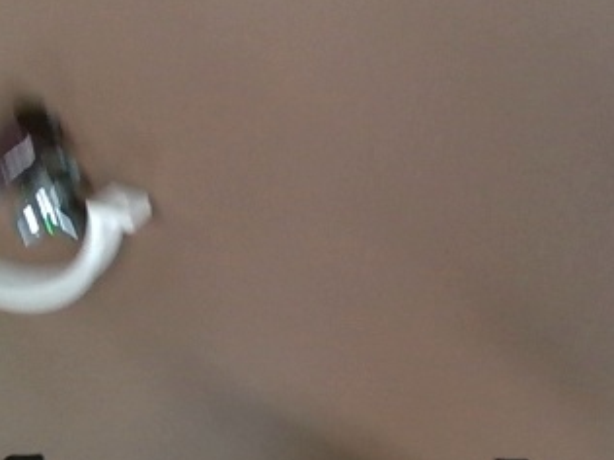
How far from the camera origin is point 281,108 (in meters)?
0.378

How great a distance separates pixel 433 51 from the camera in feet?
1.124

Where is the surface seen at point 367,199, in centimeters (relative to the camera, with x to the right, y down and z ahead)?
(3.2, -1.6, 39.3)

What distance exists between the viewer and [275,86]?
1.222ft

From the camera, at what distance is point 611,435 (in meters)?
0.431

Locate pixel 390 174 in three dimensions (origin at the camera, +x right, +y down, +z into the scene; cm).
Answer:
(4.2, -2.8, 38.1)

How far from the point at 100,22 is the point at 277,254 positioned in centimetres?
15.5

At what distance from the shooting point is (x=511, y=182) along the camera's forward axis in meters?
0.366

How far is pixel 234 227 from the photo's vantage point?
424mm

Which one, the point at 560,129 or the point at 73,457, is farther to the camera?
the point at 73,457

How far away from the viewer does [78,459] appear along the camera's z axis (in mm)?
578

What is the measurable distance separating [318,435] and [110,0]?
11.61 inches

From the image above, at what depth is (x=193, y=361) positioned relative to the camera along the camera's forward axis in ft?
1.603

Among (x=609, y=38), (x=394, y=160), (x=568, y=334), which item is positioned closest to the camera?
(x=609, y=38)

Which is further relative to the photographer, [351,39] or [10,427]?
[10,427]

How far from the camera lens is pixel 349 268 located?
0.418 m

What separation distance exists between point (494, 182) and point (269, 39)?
0.422 feet

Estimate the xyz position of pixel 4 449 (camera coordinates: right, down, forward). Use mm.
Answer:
(-237, 172, 596)

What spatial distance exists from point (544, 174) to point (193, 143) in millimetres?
180

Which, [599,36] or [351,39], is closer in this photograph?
[599,36]

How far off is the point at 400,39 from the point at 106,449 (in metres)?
0.382

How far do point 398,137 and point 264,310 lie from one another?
0.142m

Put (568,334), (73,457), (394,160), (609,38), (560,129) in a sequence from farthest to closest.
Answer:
(73,457) → (568,334) → (394,160) → (560,129) → (609,38)
